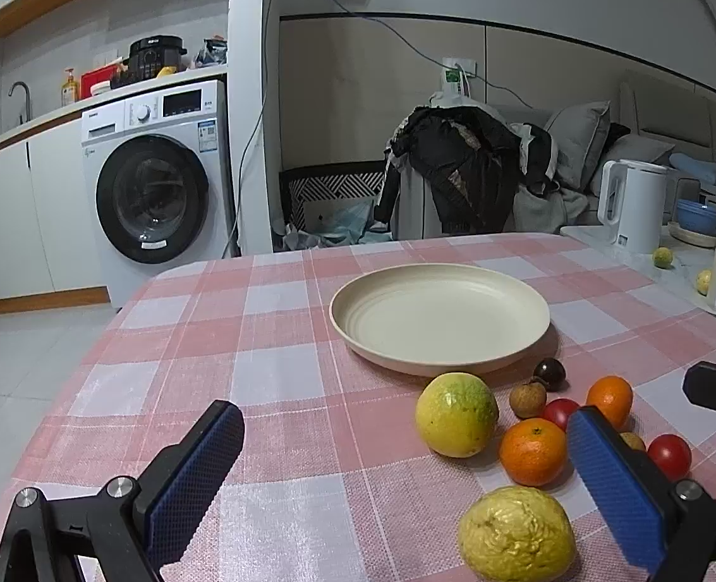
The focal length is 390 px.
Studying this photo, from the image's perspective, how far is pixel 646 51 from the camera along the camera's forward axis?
158.1 cm

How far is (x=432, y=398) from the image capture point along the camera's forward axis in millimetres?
208

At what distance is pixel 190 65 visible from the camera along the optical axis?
1.498 meters

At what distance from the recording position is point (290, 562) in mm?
154

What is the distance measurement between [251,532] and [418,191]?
114.4 centimetres

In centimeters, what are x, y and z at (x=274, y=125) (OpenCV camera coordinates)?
(-37.0, -69.9, 152.8)

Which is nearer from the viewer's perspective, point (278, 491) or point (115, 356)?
point (278, 491)

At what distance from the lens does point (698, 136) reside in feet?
5.438

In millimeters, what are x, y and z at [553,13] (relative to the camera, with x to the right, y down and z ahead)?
(1005, -1529, 1514)

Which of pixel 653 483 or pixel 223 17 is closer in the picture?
pixel 653 483

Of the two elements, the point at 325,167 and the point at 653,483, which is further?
the point at 325,167

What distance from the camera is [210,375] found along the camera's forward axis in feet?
0.993

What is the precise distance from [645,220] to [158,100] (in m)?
1.509

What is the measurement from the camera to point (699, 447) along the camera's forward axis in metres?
0.169

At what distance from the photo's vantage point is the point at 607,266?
462 millimetres

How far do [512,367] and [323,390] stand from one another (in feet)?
0.482

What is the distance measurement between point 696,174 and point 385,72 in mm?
1704
